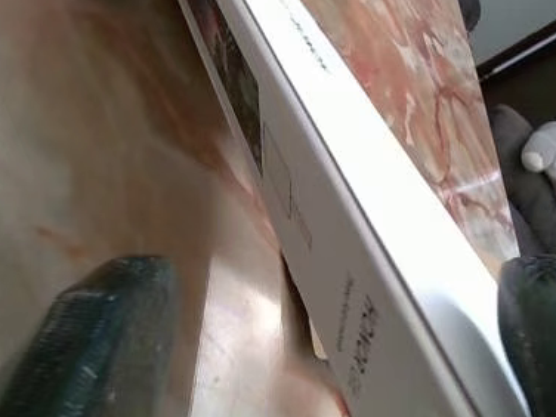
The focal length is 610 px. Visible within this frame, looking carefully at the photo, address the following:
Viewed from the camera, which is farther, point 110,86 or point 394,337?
point 110,86

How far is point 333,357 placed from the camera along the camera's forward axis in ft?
0.419

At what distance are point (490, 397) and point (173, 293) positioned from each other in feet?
0.200

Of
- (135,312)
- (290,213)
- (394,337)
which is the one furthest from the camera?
(290,213)

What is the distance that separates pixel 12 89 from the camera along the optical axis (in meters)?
0.177

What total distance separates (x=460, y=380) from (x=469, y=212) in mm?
409

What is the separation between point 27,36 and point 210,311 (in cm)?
10.3

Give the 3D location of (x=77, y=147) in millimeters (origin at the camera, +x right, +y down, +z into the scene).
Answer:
(-61, -19, 186)

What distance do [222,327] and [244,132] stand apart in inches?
2.54

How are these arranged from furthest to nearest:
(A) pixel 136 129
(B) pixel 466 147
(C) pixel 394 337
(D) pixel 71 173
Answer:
1. (B) pixel 466 147
2. (A) pixel 136 129
3. (D) pixel 71 173
4. (C) pixel 394 337

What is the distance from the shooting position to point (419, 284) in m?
0.101

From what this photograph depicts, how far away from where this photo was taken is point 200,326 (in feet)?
0.605

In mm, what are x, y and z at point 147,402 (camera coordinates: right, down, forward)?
(-20, 30, 93)

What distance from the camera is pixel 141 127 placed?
0.691 feet

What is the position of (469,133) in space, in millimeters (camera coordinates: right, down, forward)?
(188, -73, 584)

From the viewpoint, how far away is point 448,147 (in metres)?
0.509

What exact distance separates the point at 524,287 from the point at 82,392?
0.196 feet

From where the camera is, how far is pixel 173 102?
9.06 inches

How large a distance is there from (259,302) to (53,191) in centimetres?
7.9

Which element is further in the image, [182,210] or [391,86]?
[391,86]

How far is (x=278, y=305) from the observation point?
21.7 cm

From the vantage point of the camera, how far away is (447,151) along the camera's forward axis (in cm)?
49.9
